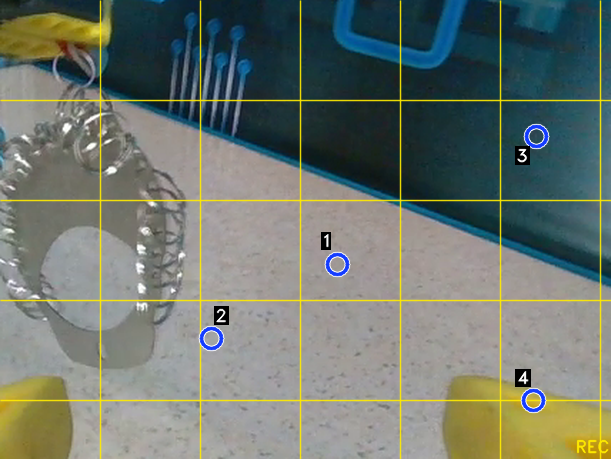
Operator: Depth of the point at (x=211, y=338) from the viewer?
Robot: Approx. 395 millimetres
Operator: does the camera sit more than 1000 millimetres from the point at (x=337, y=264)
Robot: No
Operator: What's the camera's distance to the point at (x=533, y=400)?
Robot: Approx. 85 millimetres
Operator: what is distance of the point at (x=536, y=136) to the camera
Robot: Approx. 581 millimetres
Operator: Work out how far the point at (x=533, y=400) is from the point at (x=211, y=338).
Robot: Approx. 330 millimetres
